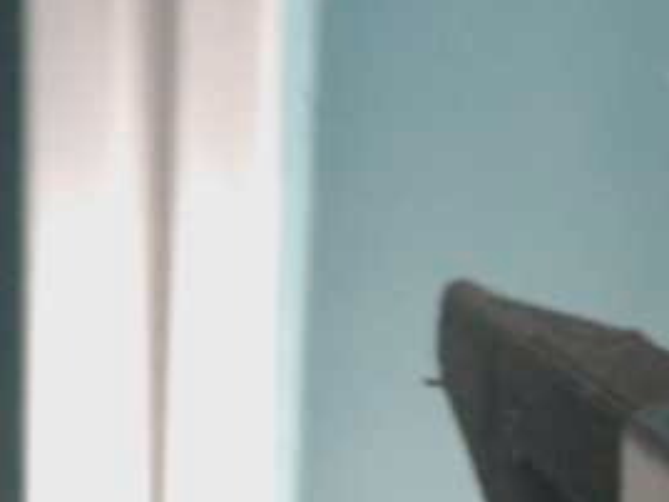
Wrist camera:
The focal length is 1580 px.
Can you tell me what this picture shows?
It's a blurry view of a dark grey-brown angular object at the lower right in front of a blue-green surface, with bright white vertical bands on the left.
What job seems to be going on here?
No particular task can be made out from this view.
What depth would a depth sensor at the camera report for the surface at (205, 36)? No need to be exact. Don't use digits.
One hundred ninety-two millimetres.
